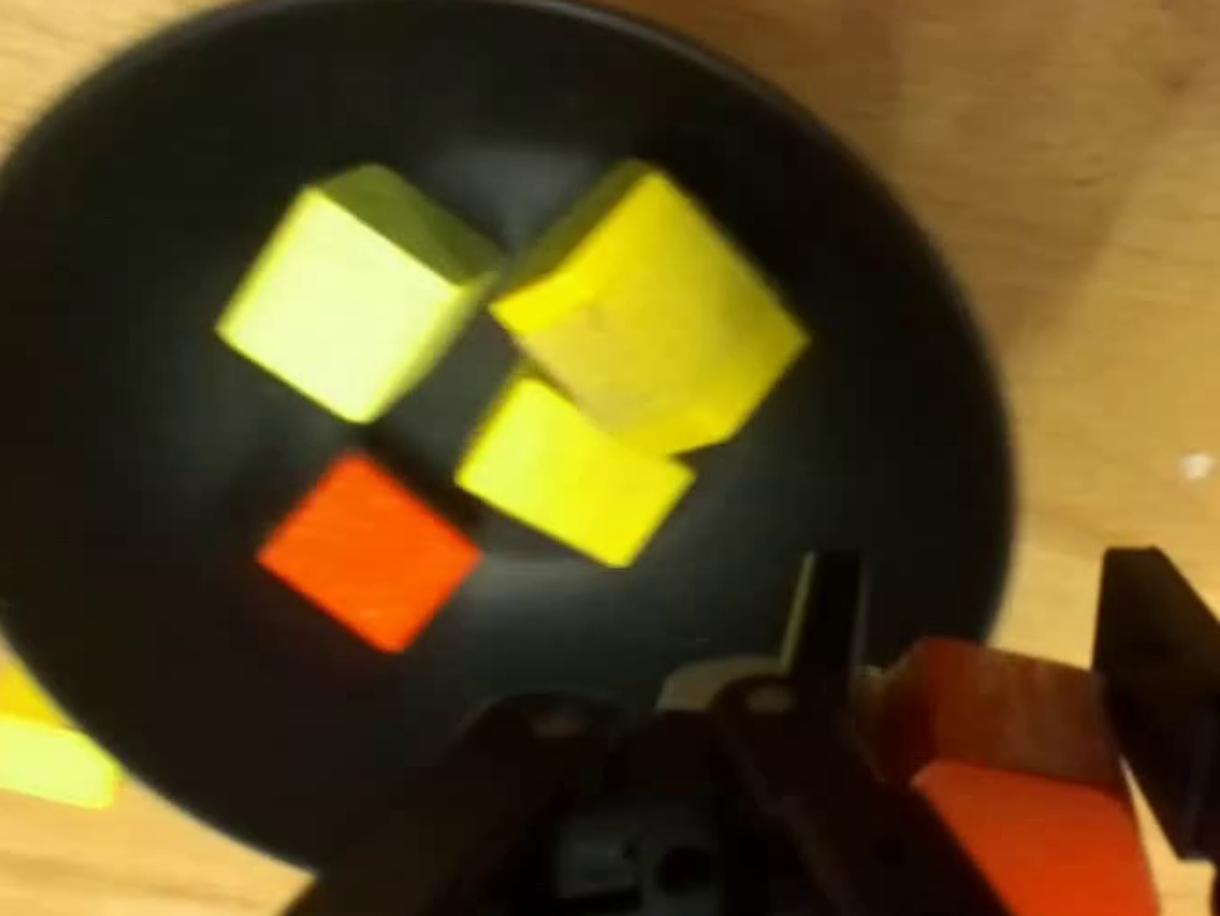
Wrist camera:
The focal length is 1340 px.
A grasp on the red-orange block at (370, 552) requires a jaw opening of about 34 millimeters.
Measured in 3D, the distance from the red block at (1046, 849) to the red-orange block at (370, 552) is 170 millimeters.
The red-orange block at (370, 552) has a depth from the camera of 266 millimeters.
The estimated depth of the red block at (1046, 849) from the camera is 137 millimeters.
